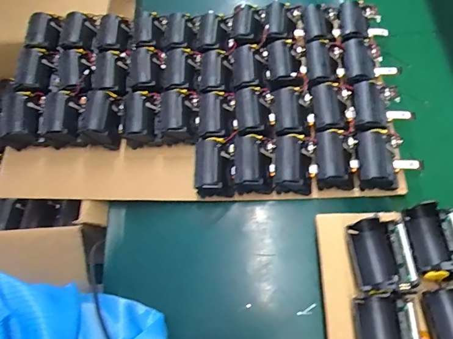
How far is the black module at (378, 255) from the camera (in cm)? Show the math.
Edge pixels: (377, 217), (377, 293)
Real size ≈ 7.4 cm
Size in the image = 293 - 217 = 76 px
Focal length ≈ 350 px
Depth = focal length × real size / size in the image = 350 × 7.4 / 76 = 34.1 cm
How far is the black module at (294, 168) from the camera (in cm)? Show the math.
Edge pixels: (292, 134), (292, 192)
Real size ≈ 7.3 cm
Size in the image = 192 - 134 = 58 px
Depth = focal length × real size / size in the image = 350 × 7.3 / 58 = 44.1 cm
